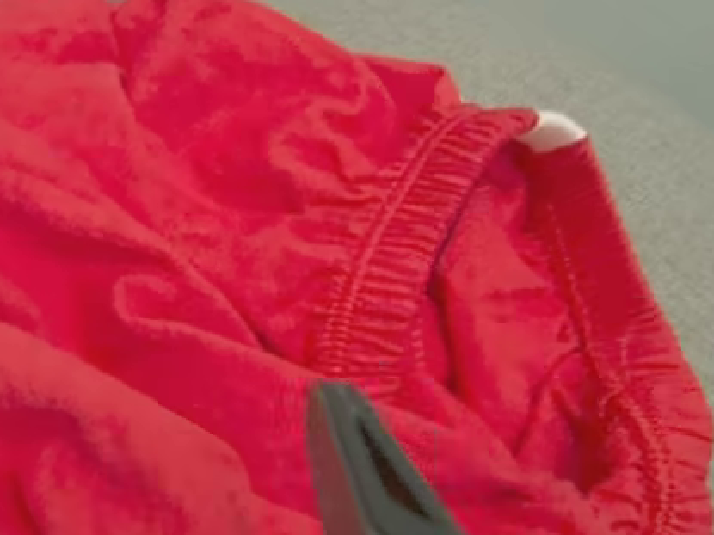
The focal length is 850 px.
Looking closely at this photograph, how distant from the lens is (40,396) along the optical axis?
119 mm

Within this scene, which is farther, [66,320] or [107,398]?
[66,320]

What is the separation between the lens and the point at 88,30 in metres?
0.205

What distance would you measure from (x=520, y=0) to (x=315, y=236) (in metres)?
0.527

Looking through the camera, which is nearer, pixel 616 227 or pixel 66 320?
pixel 66 320

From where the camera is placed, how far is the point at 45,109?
177mm

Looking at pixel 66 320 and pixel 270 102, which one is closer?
pixel 66 320

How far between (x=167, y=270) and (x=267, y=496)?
0.050 m

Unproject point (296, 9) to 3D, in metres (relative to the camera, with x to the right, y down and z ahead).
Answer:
(-0.023, -0.094, 0.323)

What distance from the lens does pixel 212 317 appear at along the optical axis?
16.1 cm

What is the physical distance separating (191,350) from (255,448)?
21mm

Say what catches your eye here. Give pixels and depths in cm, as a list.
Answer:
- bunched shorts [205, 205]: 19.6 cm

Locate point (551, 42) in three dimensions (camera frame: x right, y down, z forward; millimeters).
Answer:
(71, -86, 370)

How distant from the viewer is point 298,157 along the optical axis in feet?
0.692

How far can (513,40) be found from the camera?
355 millimetres

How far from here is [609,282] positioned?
0.227 m

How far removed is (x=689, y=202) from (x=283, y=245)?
172 mm

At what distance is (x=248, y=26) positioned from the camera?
221 mm
